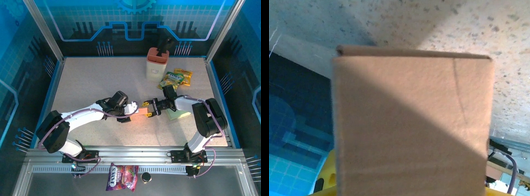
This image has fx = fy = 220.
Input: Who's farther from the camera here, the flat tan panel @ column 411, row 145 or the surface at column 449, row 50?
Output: The surface at column 449, row 50.
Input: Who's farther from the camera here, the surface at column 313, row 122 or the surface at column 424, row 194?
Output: The surface at column 313, row 122.
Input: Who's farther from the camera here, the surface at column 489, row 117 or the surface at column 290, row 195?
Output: The surface at column 290, row 195.
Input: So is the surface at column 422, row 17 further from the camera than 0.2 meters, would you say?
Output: Nope.
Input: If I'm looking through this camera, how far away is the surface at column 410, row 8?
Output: About 0.094 meters.
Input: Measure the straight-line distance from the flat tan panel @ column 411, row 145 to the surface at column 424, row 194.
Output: About 0.015 meters.
